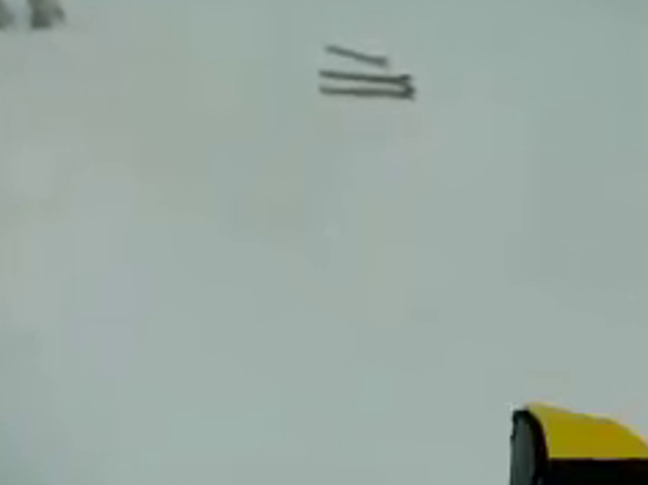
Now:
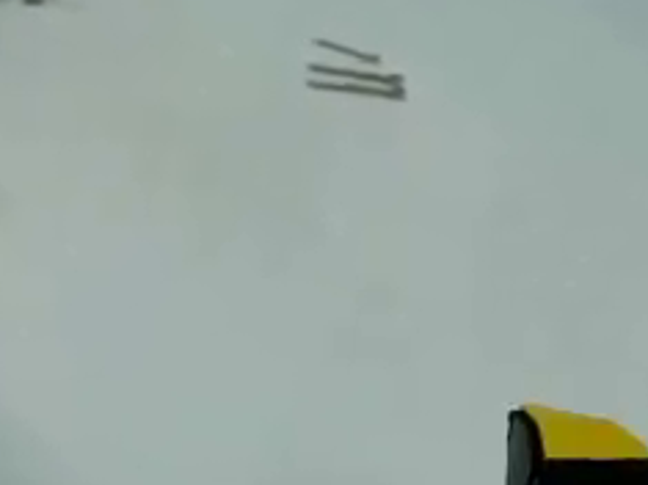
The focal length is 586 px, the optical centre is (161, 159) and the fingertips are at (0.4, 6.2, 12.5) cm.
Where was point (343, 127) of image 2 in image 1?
[352, 130]
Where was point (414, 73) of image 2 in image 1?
[420, 72]
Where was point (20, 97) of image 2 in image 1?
[35, 118]
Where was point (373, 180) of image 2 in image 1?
[387, 179]
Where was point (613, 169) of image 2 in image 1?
[618, 151]
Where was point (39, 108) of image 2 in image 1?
[55, 127]
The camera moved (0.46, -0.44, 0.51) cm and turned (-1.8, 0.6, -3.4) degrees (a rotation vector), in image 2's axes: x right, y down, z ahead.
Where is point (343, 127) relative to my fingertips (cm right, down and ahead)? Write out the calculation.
In image 1: (352, 130)
Lens distortion: small
With the camera's turn undone = (352, 130) rotated by (1.8, -0.6, 3.4) degrees = (347, 123)
Parallax in x = 347 − 343 = 4 px, too small to triangulate
Depth by eye ≈ 27.8 cm
Right of the camera ≈ 9.0 cm
Down from the camera ≈ -1.6 cm
From the fingertips = (right, down, depth) − fingertips = (9.0, -1.6, 27.8) − (0.4, 6.2, 12.5) = (8.6, -7.8, 15.3) cm
Between the fingers? no
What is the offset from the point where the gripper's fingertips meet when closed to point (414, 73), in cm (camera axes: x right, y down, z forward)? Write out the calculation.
In image 1: (420, 72)
Lens distortion: too large to triangulate
Depth by eye ≈ 30.3 cm
Right of the camera ≈ 14.2 cm
Down from the camera ≈ -4.8 cm
From the fingertips = (right, down, depth) − fingertips = (14.2, -4.8, 30.3) − (0.4, 6.2, 12.5) = (13.8, -11.0, 17.8) cm
Between the fingers? no
